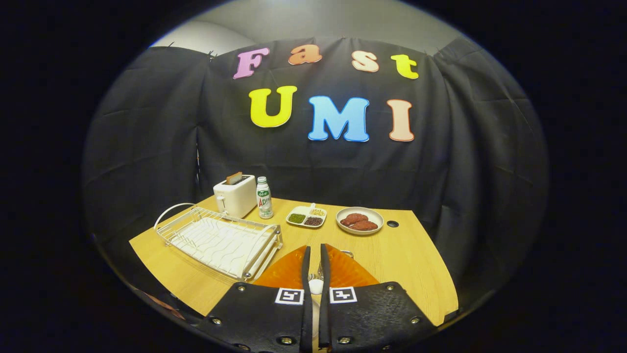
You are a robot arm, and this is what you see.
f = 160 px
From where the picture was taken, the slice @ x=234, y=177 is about 64.9 cm away.
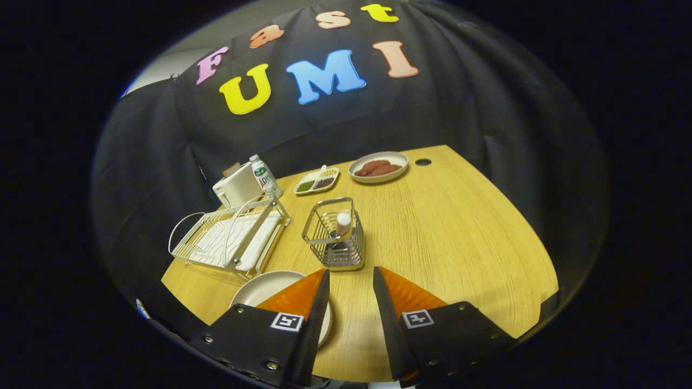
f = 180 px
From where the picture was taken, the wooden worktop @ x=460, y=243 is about 24.2 cm away.
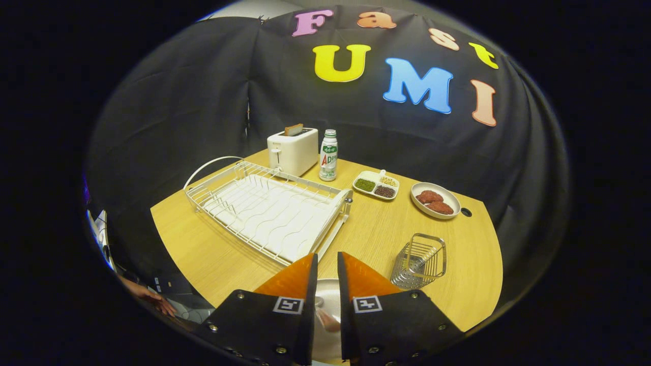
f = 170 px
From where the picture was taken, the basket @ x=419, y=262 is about 29.1 cm away.
